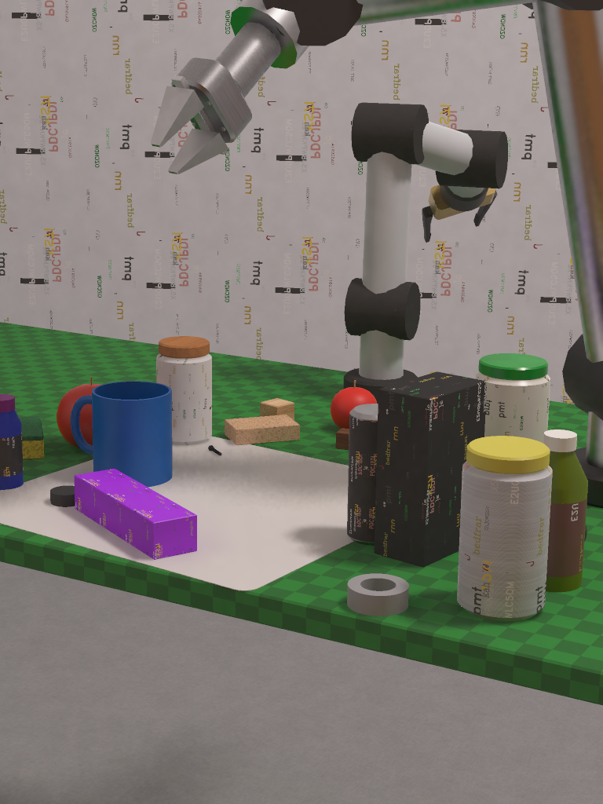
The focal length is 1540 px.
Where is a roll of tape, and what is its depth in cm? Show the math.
Pixel: (378, 594)
Edge pixels: (347, 594), (407, 594)
Apparent size = 407 - 347 = 60 px
True size ~ 5.4 cm
Distance = focal length * true size / apparent size = 1540 * 5.4 / 60 = 138.6 cm
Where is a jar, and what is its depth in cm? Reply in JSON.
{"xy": [516, 395], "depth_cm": 178.5}
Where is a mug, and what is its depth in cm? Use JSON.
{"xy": [129, 429], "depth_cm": 168.1}
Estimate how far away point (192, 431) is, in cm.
185.7
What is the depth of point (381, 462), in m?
1.482
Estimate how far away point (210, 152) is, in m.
1.517
